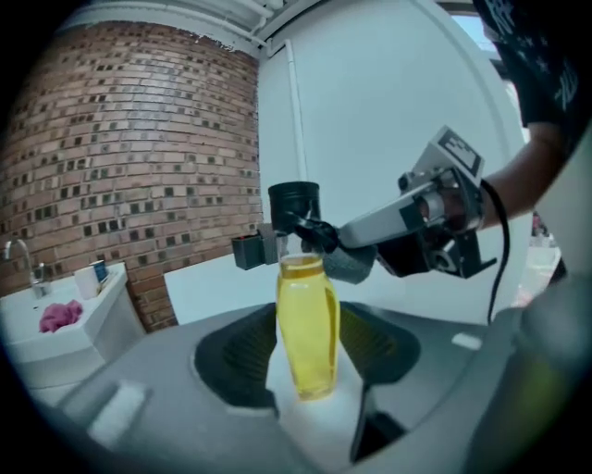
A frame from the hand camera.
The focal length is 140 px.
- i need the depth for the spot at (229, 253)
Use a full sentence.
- The range from the camera to the spot at (229, 253) is 77.7 centimetres.
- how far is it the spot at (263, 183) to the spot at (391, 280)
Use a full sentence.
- The 3D distance between the spot at (263, 183) and the spot at (391, 280) comes to 90.0 centimetres.
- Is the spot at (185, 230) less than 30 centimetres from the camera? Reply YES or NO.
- NO
